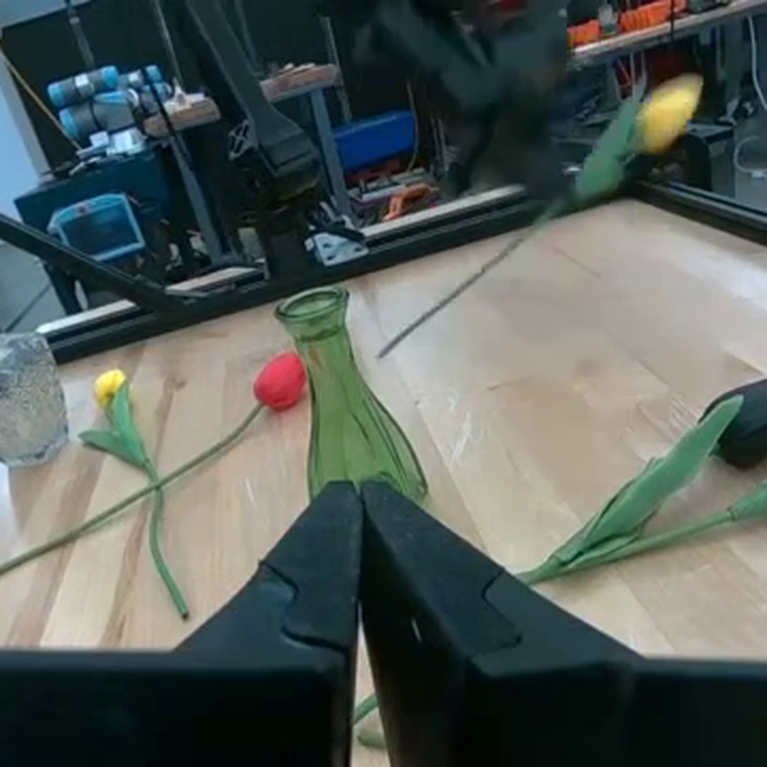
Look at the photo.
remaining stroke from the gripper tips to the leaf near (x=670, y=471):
17.3 cm
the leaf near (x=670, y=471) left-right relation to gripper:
right
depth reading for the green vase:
34.3 cm
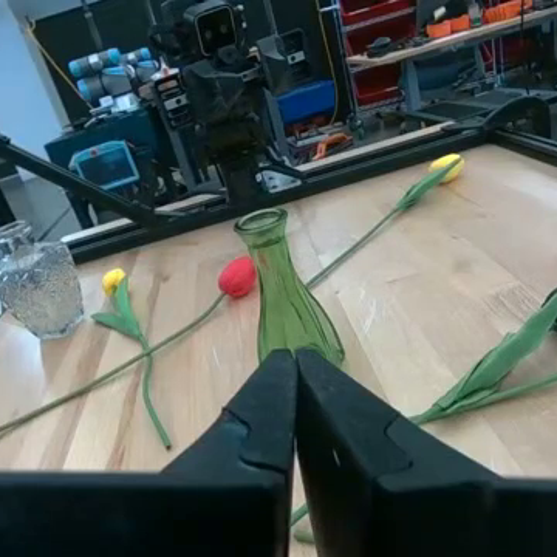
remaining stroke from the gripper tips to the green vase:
21.5 cm
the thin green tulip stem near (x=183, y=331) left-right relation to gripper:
left
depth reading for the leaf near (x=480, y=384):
30.3 cm
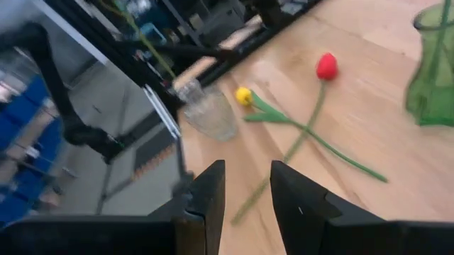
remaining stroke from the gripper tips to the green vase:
14.5 cm
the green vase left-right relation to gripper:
right
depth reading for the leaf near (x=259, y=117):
43.3 cm
